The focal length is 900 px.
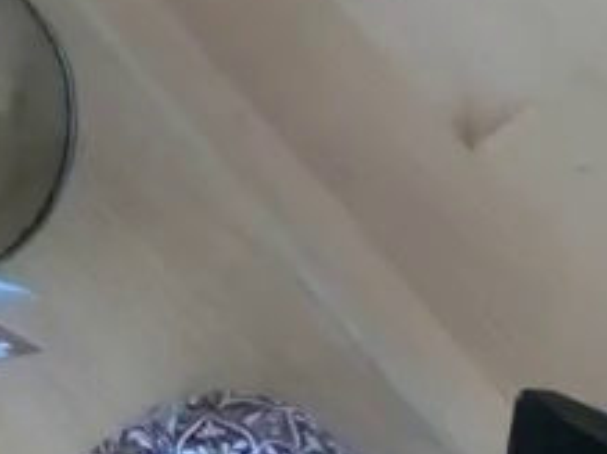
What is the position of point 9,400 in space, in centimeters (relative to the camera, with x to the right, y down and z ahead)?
(-7.0, 4.1, 20.6)

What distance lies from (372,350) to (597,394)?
0.531 feet

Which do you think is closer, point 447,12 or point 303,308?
point 303,308

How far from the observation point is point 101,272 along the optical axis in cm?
20.1

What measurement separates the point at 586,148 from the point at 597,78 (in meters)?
0.02

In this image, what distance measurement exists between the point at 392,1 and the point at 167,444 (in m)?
0.22

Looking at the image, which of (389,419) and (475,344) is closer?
(389,419)

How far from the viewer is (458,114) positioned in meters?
0.33

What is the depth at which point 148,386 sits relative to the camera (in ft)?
0.65

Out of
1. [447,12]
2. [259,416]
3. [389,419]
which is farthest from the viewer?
[447,12]

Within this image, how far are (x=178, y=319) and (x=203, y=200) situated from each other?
0.03 metres

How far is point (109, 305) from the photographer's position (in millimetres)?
200

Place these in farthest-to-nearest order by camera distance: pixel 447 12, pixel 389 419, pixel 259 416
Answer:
pixel 447 12 > pixel 389 419 > pixel 259 416

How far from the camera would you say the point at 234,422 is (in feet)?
0.53

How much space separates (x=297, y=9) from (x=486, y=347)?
0.14 metres

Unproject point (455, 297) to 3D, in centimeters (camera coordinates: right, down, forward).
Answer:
(5.3, 2.6, 33.4)

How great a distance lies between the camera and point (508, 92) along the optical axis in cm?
32.9

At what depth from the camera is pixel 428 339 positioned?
1.102 ft

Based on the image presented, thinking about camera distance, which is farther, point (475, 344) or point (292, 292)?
point (475, 344)

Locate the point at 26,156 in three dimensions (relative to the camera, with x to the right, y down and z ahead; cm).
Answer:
(-5.8, -1.5, 18.3)

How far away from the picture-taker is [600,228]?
1.069 ft

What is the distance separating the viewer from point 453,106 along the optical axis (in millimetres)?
332

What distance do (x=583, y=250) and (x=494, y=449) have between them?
77 millimetres
